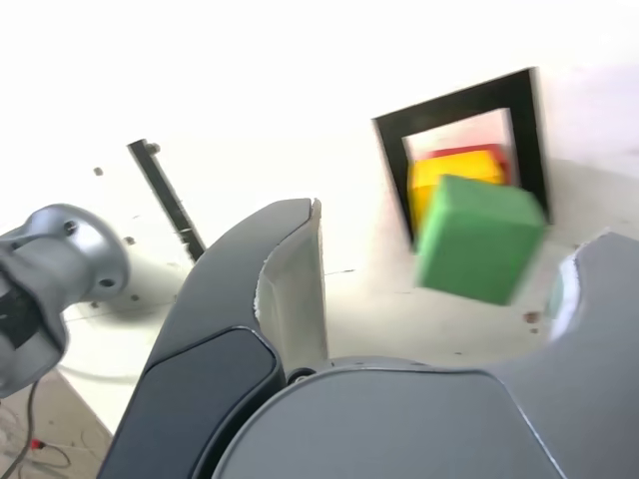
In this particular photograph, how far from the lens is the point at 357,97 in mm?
253

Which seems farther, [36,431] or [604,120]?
[36,431]

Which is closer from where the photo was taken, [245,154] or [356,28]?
[356,28]

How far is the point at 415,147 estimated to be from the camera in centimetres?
26.0

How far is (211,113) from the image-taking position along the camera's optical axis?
0.281 metres

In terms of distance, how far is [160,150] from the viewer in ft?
1.003

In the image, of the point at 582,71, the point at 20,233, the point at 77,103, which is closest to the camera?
the point at 582,71

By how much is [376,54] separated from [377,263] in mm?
152

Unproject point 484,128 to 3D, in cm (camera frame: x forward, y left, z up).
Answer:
(24.5, -10.6, 7.1)

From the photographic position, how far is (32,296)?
0.306 meters

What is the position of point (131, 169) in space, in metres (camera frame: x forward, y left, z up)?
(0.321, 0.153, 0.059)

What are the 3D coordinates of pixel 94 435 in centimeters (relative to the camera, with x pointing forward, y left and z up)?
(208.4, 120.2, -105.7)

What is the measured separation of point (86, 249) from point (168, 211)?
0.091 meters

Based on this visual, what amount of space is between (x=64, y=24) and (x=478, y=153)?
296 millimetres

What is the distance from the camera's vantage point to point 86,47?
0.914ft

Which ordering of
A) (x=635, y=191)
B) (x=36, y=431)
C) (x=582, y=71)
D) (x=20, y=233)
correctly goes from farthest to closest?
(x=36, y=431), (x=20, y=233), (x=635, y=191), (x=582, y=71)

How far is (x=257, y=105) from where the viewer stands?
0.271 m

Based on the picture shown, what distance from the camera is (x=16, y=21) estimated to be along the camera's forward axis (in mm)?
281

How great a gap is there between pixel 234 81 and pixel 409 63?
4.62 inches

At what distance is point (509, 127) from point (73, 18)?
305mm

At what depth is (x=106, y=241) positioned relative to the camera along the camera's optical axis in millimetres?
355

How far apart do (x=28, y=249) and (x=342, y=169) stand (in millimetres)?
277

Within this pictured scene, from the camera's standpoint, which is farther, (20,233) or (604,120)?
(20,233)
